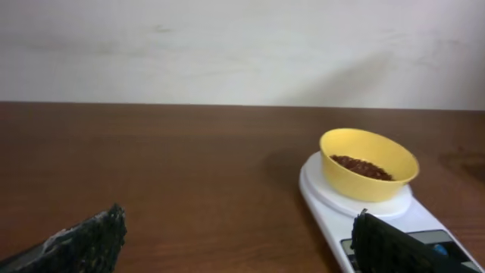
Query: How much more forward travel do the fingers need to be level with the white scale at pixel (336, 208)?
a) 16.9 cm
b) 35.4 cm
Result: a)
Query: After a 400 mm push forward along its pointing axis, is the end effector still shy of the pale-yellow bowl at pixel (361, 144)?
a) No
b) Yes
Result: a)
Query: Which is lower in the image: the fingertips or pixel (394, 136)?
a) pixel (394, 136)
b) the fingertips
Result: b)
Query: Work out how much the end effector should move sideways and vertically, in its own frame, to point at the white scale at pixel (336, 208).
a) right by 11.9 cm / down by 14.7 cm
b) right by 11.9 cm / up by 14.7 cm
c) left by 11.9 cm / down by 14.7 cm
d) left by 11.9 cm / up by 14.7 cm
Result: a)
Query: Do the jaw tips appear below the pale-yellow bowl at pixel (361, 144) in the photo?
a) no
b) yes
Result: b)
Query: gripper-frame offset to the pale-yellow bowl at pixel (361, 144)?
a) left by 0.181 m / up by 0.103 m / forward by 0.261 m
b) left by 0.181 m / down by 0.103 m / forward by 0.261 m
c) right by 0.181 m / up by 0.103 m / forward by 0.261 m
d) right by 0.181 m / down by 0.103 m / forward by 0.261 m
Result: d)
